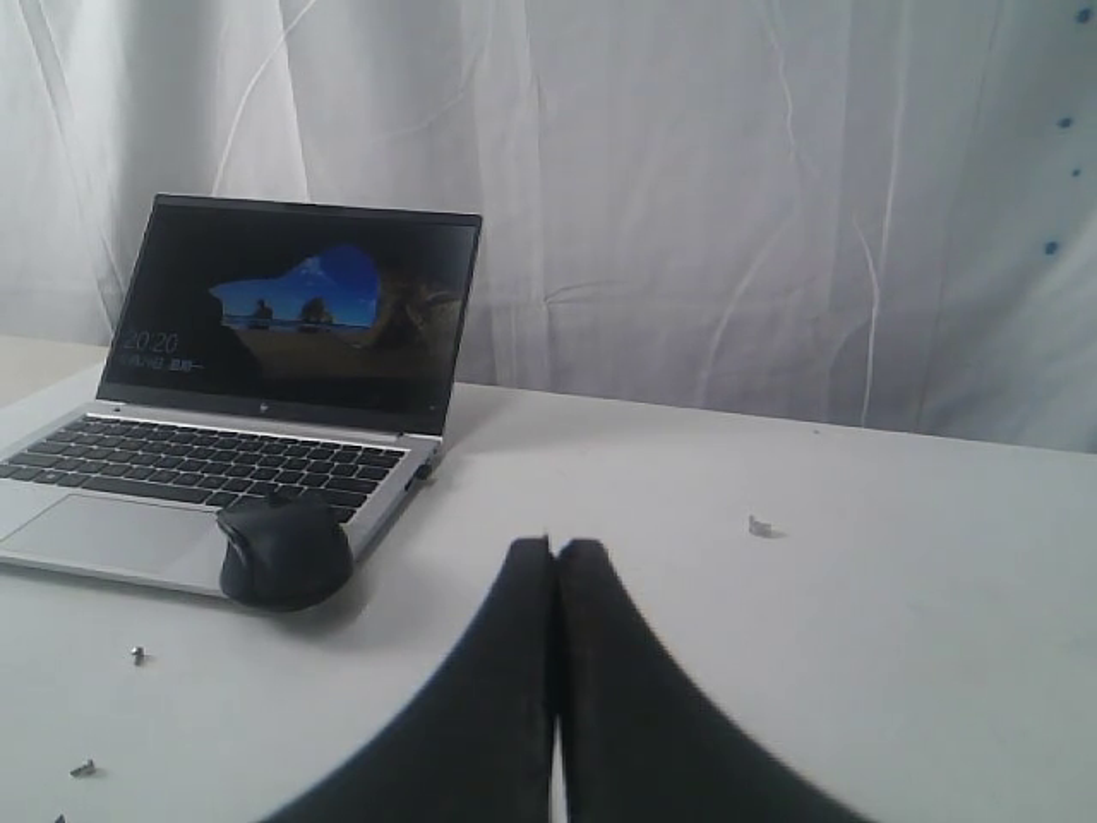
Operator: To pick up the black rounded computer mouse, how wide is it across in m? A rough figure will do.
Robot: 0.07 metres
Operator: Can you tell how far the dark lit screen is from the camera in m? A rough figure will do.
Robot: 0.68 metres
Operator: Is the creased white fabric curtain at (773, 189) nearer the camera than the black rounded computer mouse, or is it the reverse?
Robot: the black rounded computer mouse
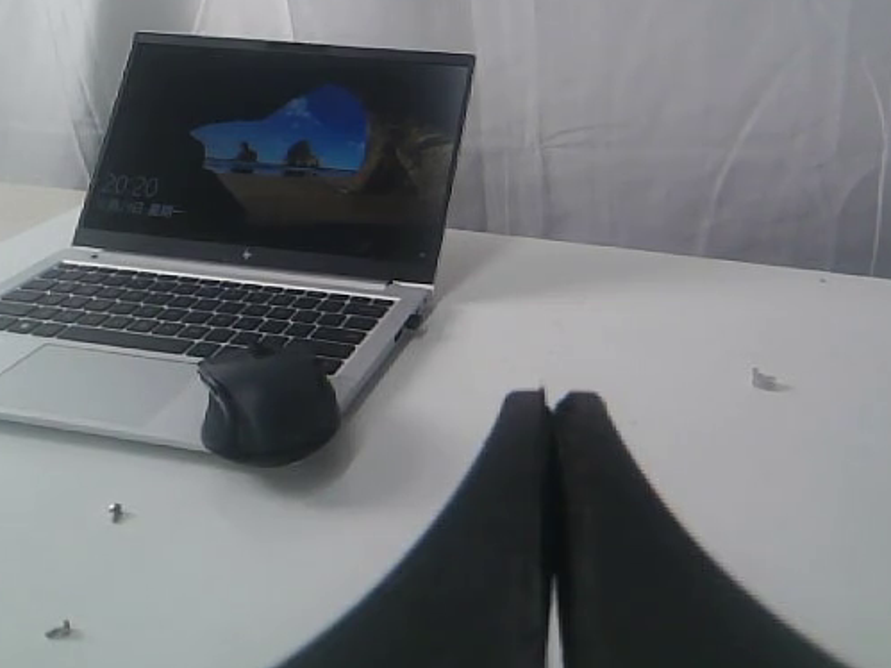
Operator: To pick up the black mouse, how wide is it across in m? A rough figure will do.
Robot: 0.07 metres
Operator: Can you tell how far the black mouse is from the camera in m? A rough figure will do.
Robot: 0.46 metres
